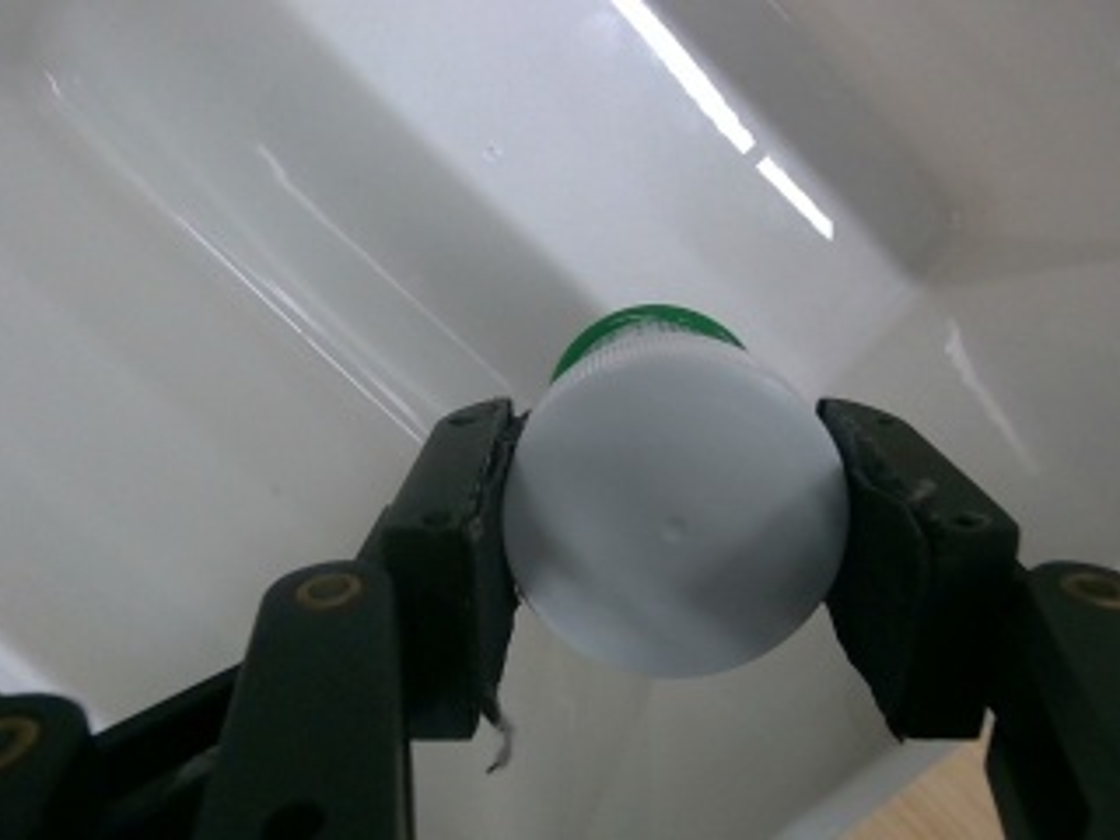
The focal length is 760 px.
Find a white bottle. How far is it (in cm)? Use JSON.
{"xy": [670, 516], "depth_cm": 8.7}
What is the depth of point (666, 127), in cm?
19.6
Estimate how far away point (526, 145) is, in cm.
19.9
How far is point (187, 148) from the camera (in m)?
0.20
